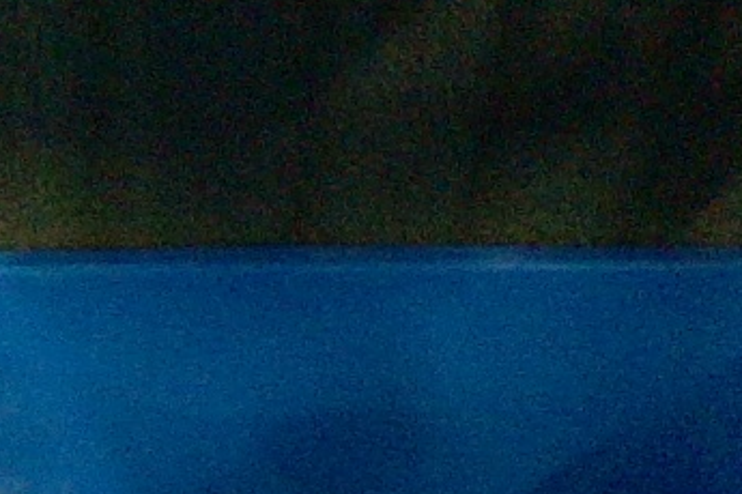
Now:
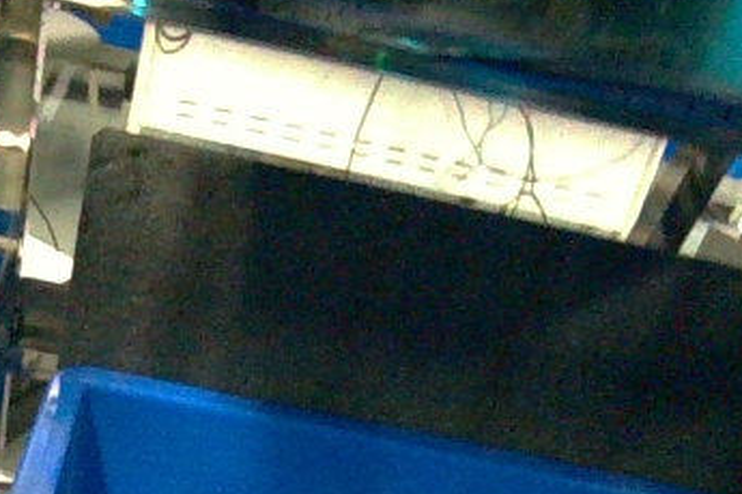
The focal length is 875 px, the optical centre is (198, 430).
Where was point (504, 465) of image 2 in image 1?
[334, 265]
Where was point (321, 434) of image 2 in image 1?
[95, 276]
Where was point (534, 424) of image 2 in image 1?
[364, 207]
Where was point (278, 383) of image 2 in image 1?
[32, 224]
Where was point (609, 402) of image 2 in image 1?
[451, 159]
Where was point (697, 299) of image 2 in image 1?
out of view
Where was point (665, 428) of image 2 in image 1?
[527, 177]
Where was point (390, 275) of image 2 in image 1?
[127, 48]
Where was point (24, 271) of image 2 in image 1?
out of view
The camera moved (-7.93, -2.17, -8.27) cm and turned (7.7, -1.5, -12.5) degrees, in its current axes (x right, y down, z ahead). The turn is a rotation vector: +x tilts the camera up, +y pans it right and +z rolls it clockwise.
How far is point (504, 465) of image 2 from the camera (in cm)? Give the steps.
Match in image 1: (334, 265)
Lens distortion: small
With the camera's turn undone = (334, 265) rotated by (-7.7, 1.5, 12.5) degrees = (375, 418)
Shift in x = 375 − 504 = -129 px
Pixels from centre = 375 − 198 = 177 px
Depth = (focal length × move right − pixels from centre × move ahead) ÷ shift = (875 × (-7.93) − 177 × (-8.27)) ÷ (-129) = (-6938.75 − (-1463.79)) ÷ (-129) = -5474.96 ÷ (-129) = 42.4 cm
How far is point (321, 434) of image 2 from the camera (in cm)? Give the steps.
Match in image 1: (95, 276)
Lens distortion: small
With the camera's turn undone = (95, 276) rotated by (-7.7, 1.5, 12.5) degrees = (142, 379)
Shift in x = 142 − 321 = -179 px
Pixels from centre = 142 − 198 = -56 px
Depth = (focal length × move right − pixels from centre × move ahead) ÷ shift = (875 × (-7.93) − (-56) × (-8.27)) ÷ (-179) = (-6938.75 − 463.12) ÷ (-179) = -7401.87 ÷ (-179) = 41.4 cm
